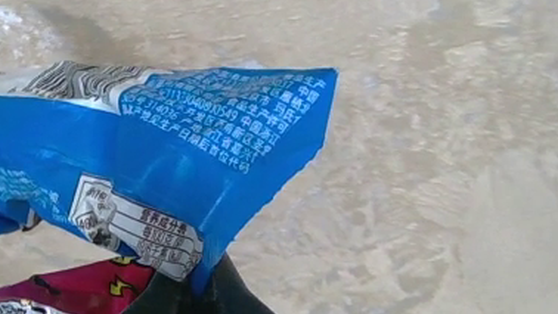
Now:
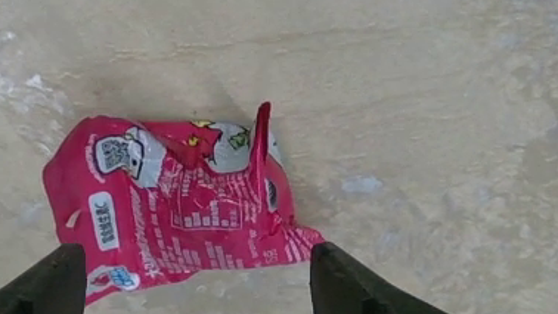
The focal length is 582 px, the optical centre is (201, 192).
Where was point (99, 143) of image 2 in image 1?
moved
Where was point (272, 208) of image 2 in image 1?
hidden
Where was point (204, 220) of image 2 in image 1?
moved
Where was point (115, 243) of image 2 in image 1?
moved
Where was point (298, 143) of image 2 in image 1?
[174, 23]
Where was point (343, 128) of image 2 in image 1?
[218, 7]
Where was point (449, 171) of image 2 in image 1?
[332, 55]
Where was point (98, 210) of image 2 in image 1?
moved
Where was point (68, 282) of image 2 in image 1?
on the gripper
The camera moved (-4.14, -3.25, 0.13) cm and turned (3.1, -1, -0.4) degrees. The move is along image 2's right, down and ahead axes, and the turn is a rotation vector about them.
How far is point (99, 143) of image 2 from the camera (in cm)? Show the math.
Same point in image 1: it moved, so can't triangulate
Estimated depth ≈ 18.4 cm
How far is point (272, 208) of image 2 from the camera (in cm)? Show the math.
Same point in image 1: hidden, so can't triangulate
Estimated depth ≈ 20.0 cm
